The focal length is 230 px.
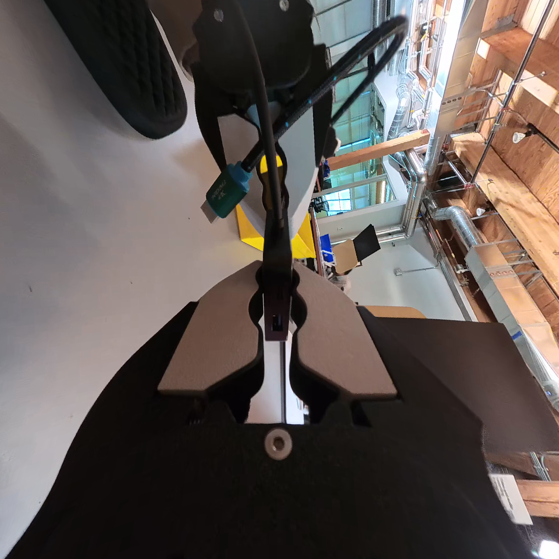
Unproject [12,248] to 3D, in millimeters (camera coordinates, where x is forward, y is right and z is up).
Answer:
(120, -137, 16)

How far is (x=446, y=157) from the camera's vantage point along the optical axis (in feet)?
13.436

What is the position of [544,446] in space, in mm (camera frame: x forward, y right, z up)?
(489, 554, -349)

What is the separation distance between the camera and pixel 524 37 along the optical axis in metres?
2.718

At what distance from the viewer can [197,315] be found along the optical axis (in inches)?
3.45

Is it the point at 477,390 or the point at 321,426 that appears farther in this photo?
the point at 477,390

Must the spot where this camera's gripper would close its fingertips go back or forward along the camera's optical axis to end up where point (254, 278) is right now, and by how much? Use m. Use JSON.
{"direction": "back", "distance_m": 0.033}

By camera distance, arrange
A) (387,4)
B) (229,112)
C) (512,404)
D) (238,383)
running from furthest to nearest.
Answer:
(387,4) → (512,404) → (229,112) → (238,383)

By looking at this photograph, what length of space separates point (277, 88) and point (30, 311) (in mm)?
195

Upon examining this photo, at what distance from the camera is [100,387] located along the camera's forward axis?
5.89 inches

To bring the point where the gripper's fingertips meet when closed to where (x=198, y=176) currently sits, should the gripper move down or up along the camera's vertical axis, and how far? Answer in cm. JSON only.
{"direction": "up", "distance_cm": 12.9}

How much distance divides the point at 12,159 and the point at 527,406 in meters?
0.887

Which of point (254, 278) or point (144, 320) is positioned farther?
point (144, 320)

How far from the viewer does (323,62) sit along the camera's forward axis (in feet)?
0.499

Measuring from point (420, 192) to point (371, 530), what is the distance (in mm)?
5153

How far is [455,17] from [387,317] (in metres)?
4.050

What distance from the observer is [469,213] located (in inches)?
178.60

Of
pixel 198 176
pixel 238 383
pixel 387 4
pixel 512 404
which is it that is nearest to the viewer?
pixel 238 383

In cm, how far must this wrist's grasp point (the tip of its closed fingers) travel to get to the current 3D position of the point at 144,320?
12.6

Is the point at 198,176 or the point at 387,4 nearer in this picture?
the point at 198,176

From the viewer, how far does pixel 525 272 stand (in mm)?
3153

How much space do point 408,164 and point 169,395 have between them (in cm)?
547.8

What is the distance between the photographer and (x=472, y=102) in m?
3.581

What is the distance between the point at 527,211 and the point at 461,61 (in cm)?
202.5

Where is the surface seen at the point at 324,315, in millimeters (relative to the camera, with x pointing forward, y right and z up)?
(90, 17, -14)

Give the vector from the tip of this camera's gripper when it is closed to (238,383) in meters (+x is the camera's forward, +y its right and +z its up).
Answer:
(-0.077, -0.011, -0.038)

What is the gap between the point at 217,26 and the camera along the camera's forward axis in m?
0.142
